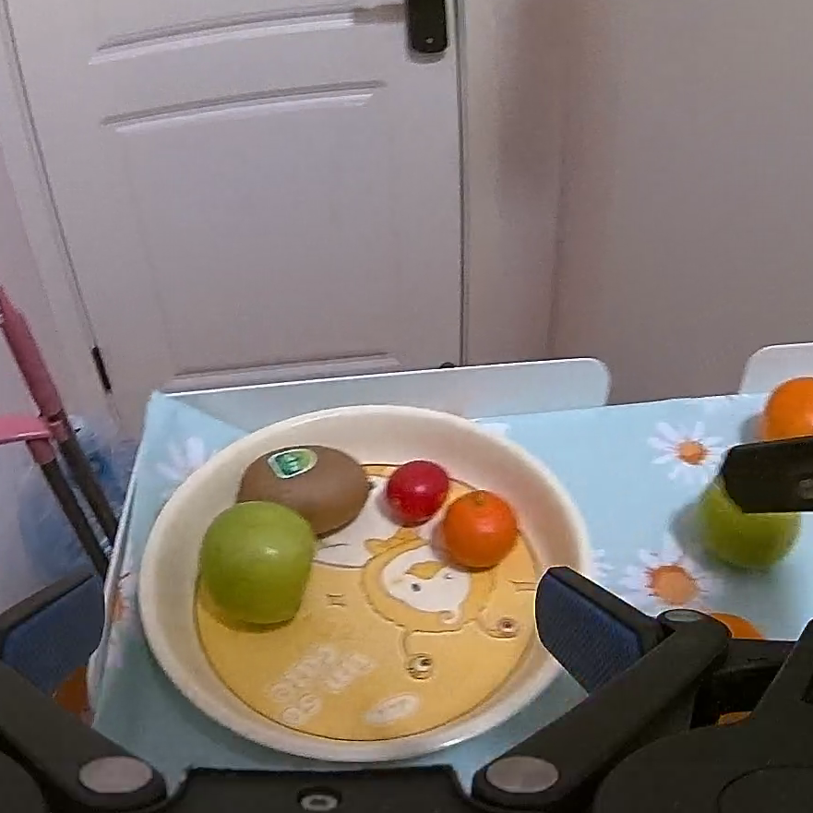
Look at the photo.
Scanning the image column by column from right to left, which do you reach first, the green apple at pixel (259, 549) or the red tomato at pixel (418, 487)?
the red tomato
Would a gripper moving from the red tomato at pixel (418, 487) to the green apple at pixel (259, 549) need to go leftward in the frame?
yes
